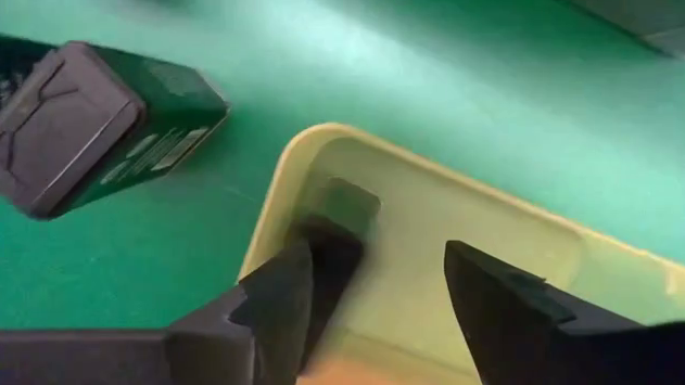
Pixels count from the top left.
1. How far does the camera sit from the dark grey block located at (342, 218)?
20.1 cm
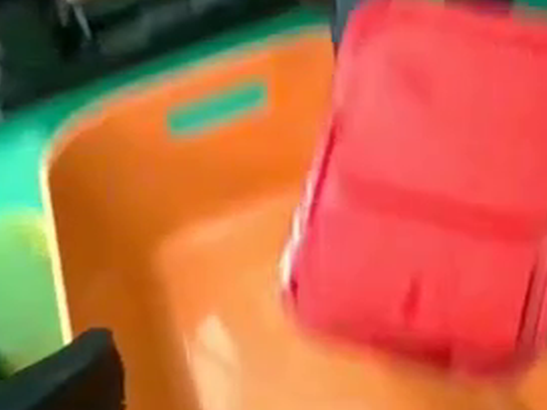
2. How far does the camera sit from the surface at (81, 240)?
24.9 cm
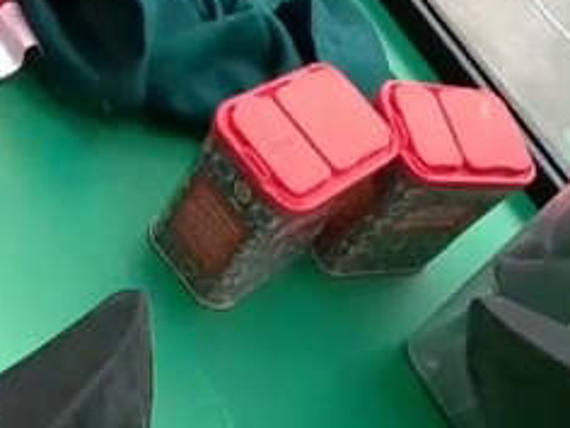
3. How far does the camera sit from the surface at (211, 10)?
36.2 cm
